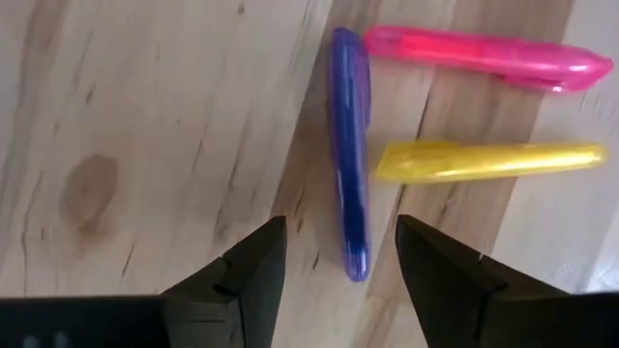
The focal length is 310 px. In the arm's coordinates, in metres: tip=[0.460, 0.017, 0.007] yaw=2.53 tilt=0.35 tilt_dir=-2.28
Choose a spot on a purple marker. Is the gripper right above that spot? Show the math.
Purple marker: at (350, 146)
Going straight down, the gripper lands at: (343, 226)
Gap right in the image ≈ 0.001 m
Gap up in the image ≈ 0.028 m
Image right, in the arm's axes = (cos(yaw), sin(yaw)) = (cos(2.53), sin(2.53)) = (-0.819, 0.574)
Image up, in the arm's axes = (-sin(yaw), cos(yaw)) = (-0.574, -0.819)
Move = gap right × image right + gap up × image up = 0.001 × (-0.819, 0.574) + 0.028 × (-0.574, -0.819) = (-0.017, -0.022) m
New position = tip + move = (0.460, 0.017) + (-0.017, -0.022) = (0.443, -0.005) m
Distance to move = √((-0.017)² + (-0.022)²) = 0.028 m
Lined up (within 0.02 m)? 0.028 ≥ 0.02, so no
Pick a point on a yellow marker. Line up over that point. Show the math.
Yellow marker: at (488, 160)
Going straight down, the gripper lands at: (343, 226)
Gap right in the image ≈ 0.054 m
Gap up in the image ≈ 0.023 m
Image right, in the arm's axes = (cos(yaw), sin(yaw)) = (cos(2.53), sin(2.53)) = (-0.819, 0.574)
Image up, in the arm's axes = (-sin(yaw), cos(yaw)) = (-0.574, -0.819)
Move = gap right × image right + gap up × image up = 0.054 × (-0.819, 0.574) + 0.023 × (-0.574, -0.819) = (-0.057, 0.012) m
New position = tip + move = (0.460, 0.017) + (-0.057, 0.012) = (0.403, 0.029) m
Distance to move = √((-0.057)² + 0.012²) = 0.058 m
Already lined up (within 0.02 m)? 0.058 ≥ 0.02, so no
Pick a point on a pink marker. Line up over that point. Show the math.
Pink marker: at (484, 55)
Going straight down, the gripper lands at: (343, 226)
Gap right in the image ≈ 0.050 m
Gap up in the image ≈ 0.061 m
Image right, in the arm's axes = (cos(yaw), sin(yaw)) = (cos(2.53), sin(2.53)) = (-0.819, 0.574)
Image up, in the arm's axes = (-sin(yaw), cos(yaw)) = (-0.574, -0.819)
Move = gap right × image right + gap up × image up = 0.050 × (-0.819, 0.574) + 0.061 × (-0.574, -0.819) = (-0.076, -0.021) m
New position = tip + move = (0.460, 0.017) + (-0.076, -0.021) = (0.384, -0.004) m
Distance to move = √((-0.076)² + (-0.021)²) = 0.079 m
Already lined up (within 0.02 m)? 0.079 ≥ 0.02, so no
